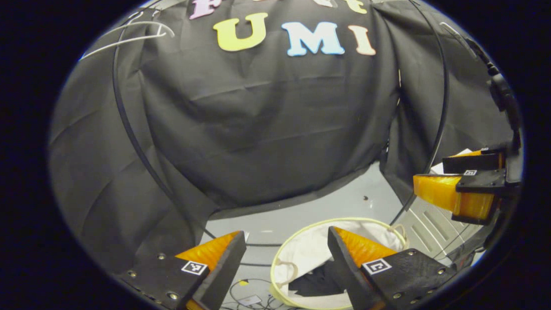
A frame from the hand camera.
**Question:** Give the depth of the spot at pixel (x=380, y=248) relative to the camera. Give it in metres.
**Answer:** 0.086 metres

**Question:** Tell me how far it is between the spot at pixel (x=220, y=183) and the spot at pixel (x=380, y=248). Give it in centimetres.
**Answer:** 109.9 centimetres

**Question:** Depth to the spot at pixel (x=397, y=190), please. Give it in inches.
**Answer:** 39.2 inches

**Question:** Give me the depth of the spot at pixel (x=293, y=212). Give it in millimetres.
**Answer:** 1094 millimetres

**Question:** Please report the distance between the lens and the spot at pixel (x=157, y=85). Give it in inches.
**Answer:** 26.9 inches

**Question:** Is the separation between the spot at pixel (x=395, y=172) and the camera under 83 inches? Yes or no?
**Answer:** yes

